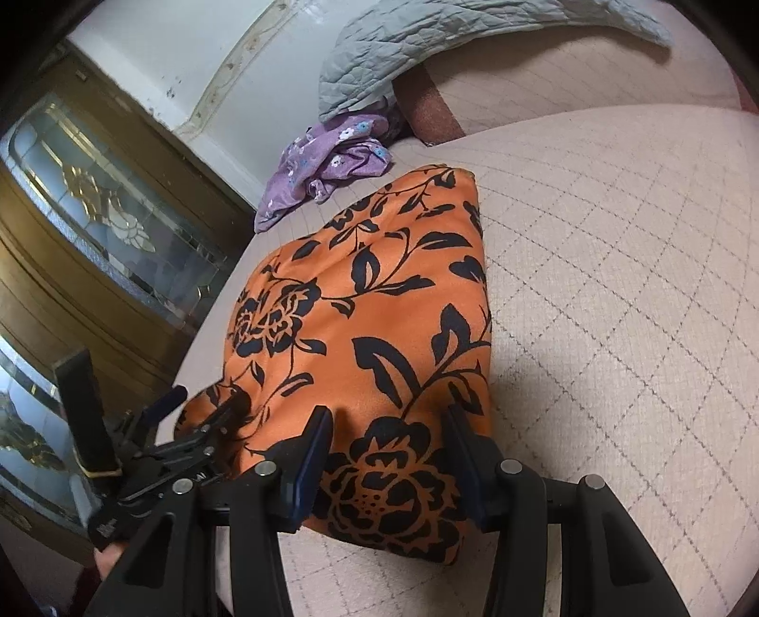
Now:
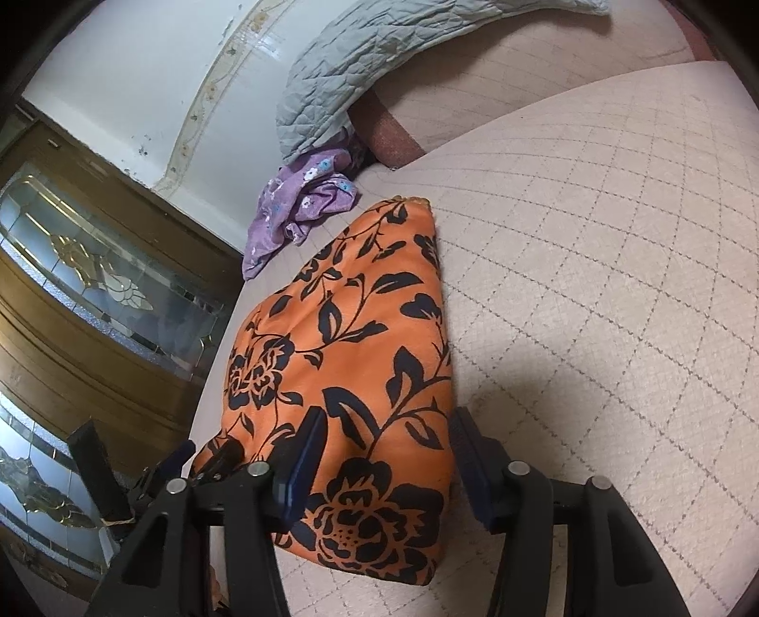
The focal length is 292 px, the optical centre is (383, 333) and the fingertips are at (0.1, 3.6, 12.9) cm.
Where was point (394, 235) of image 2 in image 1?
[441, 198]
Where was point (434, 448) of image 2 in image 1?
[476, 413]
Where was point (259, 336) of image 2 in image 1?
[277, 279]
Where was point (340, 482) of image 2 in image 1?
[368, 443]
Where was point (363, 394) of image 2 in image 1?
[403, 347]
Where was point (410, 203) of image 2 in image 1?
[458, 172]
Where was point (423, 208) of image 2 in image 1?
[470, 179]
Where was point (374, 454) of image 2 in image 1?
[410, 414]
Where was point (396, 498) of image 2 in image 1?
[435, 461]
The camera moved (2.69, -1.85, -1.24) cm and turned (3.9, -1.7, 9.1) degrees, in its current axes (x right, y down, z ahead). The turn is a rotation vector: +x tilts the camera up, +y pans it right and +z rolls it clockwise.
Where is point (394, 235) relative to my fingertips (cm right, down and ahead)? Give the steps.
Same point in image 1: (441, 198)
Lens distortion: too large to triangulate
Depth by eye ≈ 22.0 cm
Right of the camera ≈ 0.8 cm
Down from the camera ≈ -7.6 cm
From the fingertips = (right, down, depth) - fingertips = (0.8, -7.6, 22.0) - (0.1, 3.6, 12.9) = (0.7, -11.2, 9.1) cm
Between the fingers? no
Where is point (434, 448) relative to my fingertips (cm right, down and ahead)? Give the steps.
Same point in image 1: (476, 413)
Lens distortion: small
Without the rotation = (476, 413) rotated by (-3.9, 1.7, -9.1) degrees = (501, 419)
Shift in x = 501 - 434 = 67 px
Pixels from centre = 501 - 383 = 118 px
Depth = (focal length * move right - pixels from centre * move ahead) / shift = (292 * 2.69 - 118 * (-1.24)) / 67 = (785.48 - (-146.32)) / 67 = 931.8 / 67 = 13.9 cm
Right of the camera ≈ 2.6 cm
Down from the camera ≈ 5.9 cm
From the fingertips = (right, down, depth) - fingertips = (2.6, 5.9, 13.9) - (0.1, 3.6, 12.9) = (2.5, 2.3, 1.0) cm
Between the fingers? no
